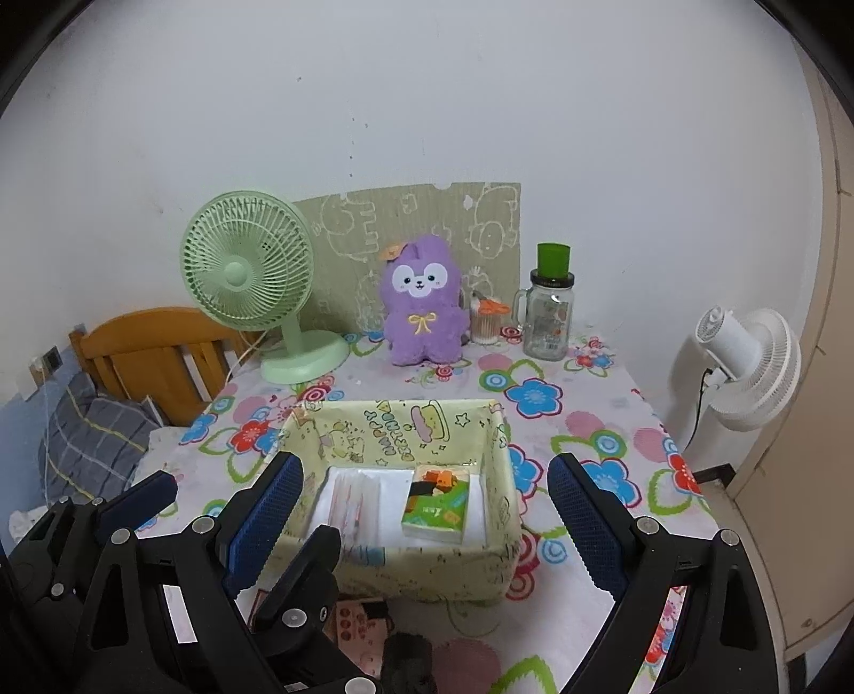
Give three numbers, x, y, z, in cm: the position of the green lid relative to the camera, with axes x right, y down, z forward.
(19.0, -16.1, 44.2)
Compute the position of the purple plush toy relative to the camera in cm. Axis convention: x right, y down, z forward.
(-0.8, -12.4, 51.7)
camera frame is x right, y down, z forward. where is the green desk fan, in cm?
(-23.3, -14.0, 37.3)
